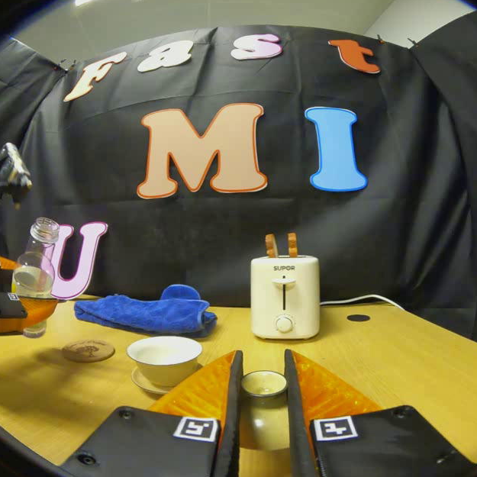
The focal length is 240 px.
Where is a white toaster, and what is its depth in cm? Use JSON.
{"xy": [285, 296], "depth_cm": 41.1}
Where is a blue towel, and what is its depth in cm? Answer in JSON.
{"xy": [144, 313], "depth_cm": 46.3}
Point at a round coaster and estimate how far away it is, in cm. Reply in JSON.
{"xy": [88, 350], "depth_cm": 29.2}
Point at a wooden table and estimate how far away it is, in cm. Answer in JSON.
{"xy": [449, 386], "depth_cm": 17.6}
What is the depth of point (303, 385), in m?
0.098
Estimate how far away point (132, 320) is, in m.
0.417
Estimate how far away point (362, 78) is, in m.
0.643
